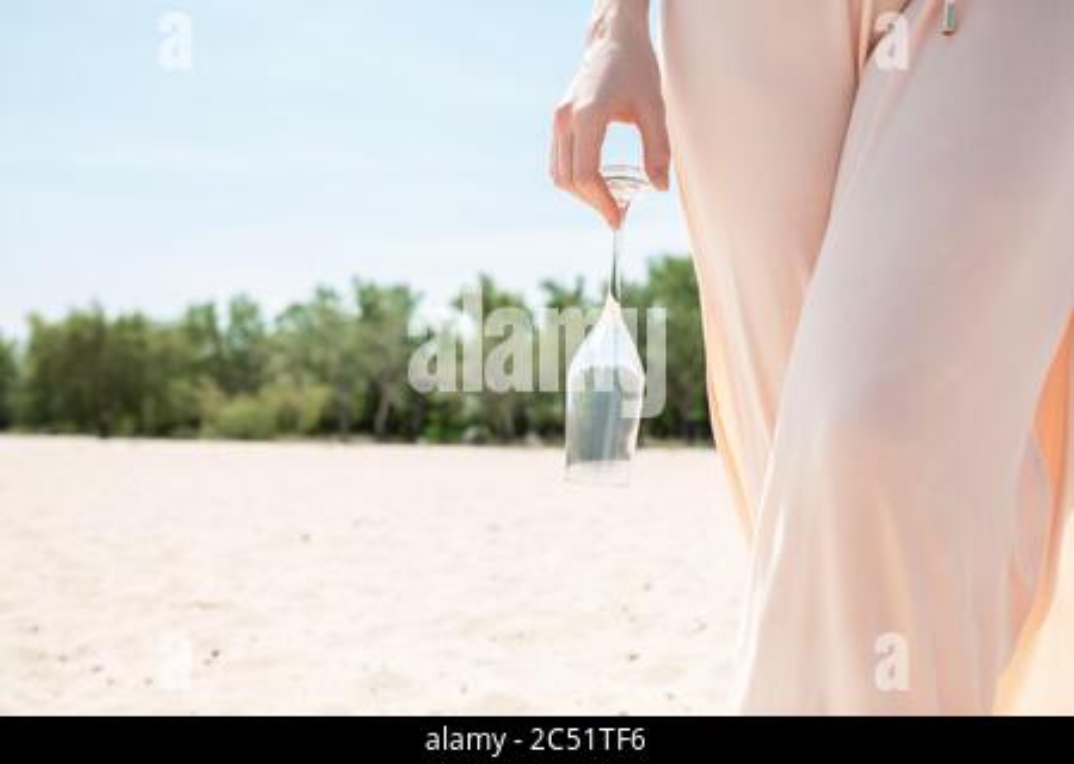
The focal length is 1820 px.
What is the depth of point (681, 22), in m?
1.192
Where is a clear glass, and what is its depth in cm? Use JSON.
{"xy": [607, 371], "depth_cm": 123.7}
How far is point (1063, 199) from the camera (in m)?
1.060
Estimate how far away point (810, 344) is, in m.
1.044
